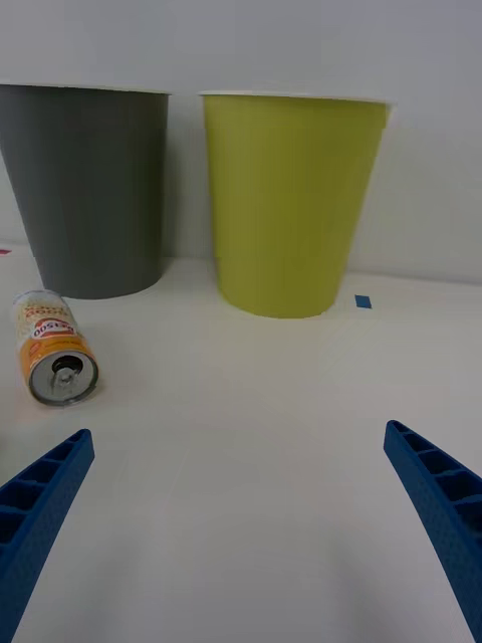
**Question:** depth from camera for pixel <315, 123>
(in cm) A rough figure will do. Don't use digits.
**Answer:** thirty-five centimetres

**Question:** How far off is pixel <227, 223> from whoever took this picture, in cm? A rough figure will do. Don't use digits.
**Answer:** forty-four centimetres

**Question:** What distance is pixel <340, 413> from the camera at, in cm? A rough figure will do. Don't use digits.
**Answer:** thirty-two centimetres

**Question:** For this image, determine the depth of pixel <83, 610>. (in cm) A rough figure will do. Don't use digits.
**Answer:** nineteen centimetres

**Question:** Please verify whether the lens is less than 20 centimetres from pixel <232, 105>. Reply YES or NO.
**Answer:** NO

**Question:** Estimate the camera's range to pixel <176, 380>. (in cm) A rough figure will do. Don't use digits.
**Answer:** thirty-five centimetres

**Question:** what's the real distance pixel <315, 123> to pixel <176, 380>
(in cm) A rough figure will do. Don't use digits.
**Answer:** twenty-six centimetres

